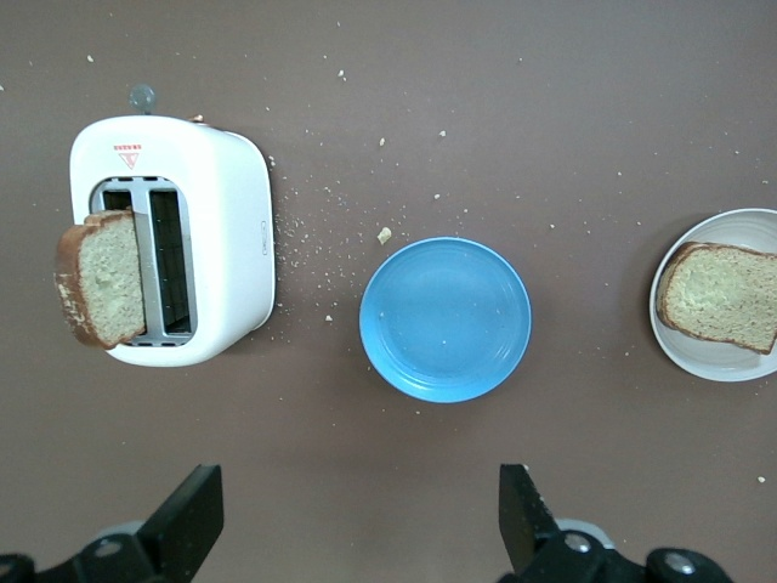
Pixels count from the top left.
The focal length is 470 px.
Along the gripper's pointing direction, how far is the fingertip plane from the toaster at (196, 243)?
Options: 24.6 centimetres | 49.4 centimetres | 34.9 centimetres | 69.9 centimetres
24.6 centimetres
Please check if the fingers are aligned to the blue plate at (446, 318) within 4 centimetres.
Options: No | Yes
No
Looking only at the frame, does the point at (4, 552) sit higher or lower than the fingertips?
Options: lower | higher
lower
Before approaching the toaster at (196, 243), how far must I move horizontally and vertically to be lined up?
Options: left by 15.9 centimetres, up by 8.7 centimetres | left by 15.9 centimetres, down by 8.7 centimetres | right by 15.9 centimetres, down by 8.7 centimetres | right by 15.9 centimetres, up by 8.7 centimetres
left by 15.9 centimetres, up by 8.7 centimetres
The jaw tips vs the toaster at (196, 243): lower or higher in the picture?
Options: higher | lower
lower
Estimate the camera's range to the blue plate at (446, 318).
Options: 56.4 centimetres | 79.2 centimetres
56.4 centimetres
